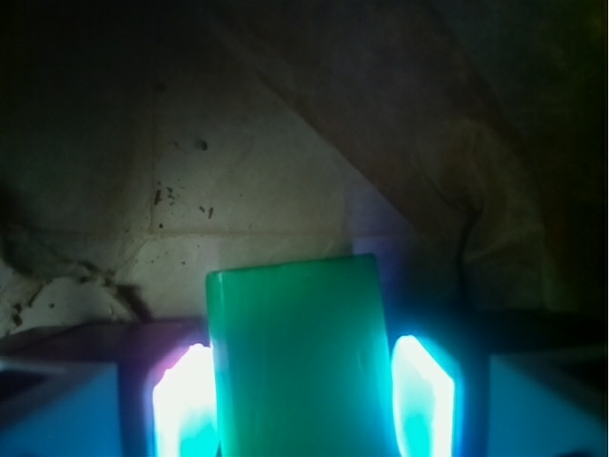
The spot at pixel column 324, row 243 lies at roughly 0.090 m from the camera.
